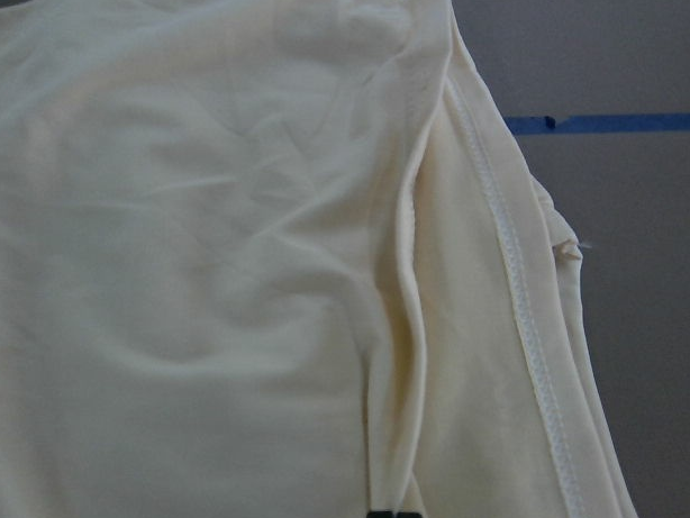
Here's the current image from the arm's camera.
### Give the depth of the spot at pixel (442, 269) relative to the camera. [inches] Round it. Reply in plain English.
The spot at pixel (442, 269) appears at a camera distance of 8 inches.

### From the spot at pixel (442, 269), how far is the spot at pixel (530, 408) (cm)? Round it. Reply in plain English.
The direct distance between the spot at pixel (442, 269) and the spot at pixel (530, 408) works out to 6 centimeters.

